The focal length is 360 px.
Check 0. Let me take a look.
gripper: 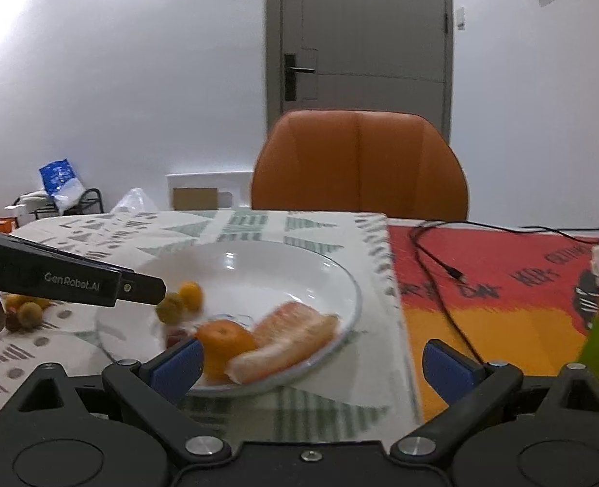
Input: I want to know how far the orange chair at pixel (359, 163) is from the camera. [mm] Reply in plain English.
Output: About 815 mm.
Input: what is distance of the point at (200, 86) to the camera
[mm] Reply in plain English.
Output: It's about 1638 mm away.
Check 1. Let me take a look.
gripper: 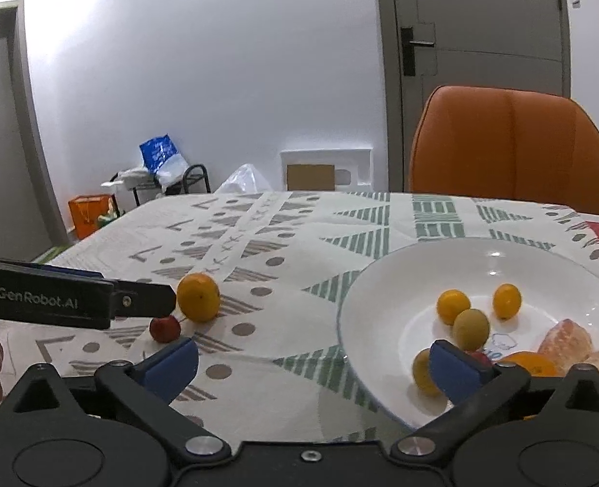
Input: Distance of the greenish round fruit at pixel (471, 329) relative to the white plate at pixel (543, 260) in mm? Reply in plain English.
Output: That's roughly 104 mm.
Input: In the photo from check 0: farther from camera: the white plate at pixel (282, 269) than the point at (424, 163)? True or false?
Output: false
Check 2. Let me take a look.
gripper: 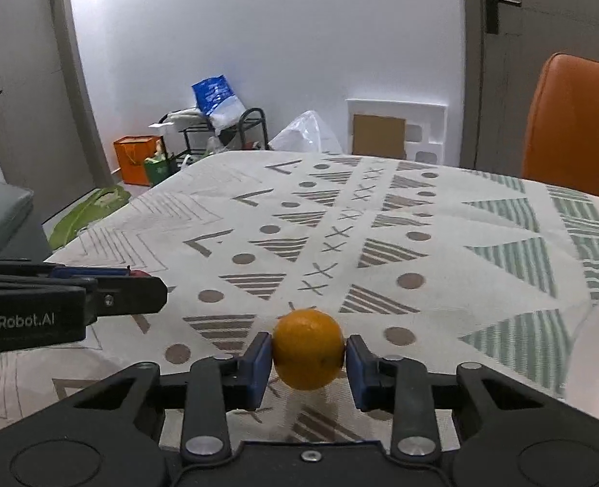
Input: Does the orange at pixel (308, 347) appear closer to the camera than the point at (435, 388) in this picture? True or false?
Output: false
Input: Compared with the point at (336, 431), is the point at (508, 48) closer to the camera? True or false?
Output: false
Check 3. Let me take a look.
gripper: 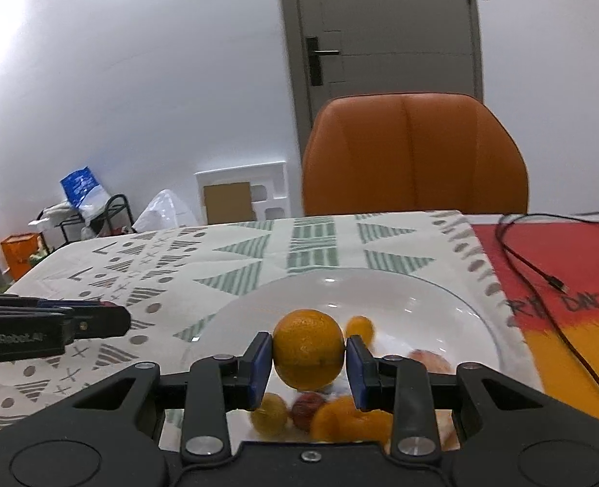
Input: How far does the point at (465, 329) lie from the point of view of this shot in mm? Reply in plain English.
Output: The point at (465, 329) sits about 229 mm away.
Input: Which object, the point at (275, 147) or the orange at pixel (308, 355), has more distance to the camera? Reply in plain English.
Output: the point at (275, 147)
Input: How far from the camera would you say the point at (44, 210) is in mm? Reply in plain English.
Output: It's 1774 mm away.
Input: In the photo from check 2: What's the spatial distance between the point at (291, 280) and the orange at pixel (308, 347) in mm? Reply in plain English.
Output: It comes to 119 mm.
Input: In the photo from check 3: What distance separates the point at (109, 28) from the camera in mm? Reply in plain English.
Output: Looks like 1474 mm.
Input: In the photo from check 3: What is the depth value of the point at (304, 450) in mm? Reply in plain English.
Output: The depth is 55 mm.
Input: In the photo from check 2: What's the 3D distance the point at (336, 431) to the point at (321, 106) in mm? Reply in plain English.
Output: Approximately 1703 mm.
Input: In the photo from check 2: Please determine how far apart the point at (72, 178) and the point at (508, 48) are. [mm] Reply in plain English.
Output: That's roughly 2828 mm.
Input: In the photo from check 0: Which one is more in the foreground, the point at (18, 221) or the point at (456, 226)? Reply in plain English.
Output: Going with the point at (456, 226).
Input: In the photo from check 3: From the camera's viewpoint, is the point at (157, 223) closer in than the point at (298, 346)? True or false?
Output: false
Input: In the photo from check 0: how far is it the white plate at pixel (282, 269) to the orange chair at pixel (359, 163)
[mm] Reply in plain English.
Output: 539 mm or so.
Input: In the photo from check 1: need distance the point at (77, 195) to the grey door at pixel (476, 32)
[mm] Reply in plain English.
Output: About 2808 mm apart.
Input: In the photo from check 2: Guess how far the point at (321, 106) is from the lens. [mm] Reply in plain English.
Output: About 1681 mm.
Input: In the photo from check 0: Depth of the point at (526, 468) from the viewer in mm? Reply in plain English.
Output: Looks like 42 mm.
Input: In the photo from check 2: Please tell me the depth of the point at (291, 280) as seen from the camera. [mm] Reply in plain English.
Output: About 251 mm.
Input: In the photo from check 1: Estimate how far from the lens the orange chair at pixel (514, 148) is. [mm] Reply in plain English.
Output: Roughly 650 mm.
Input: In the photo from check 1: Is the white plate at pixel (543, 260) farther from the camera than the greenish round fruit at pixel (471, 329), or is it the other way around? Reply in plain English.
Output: It would be the white plate.
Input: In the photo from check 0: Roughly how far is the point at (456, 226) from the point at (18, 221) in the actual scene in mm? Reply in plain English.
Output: 2401 mm
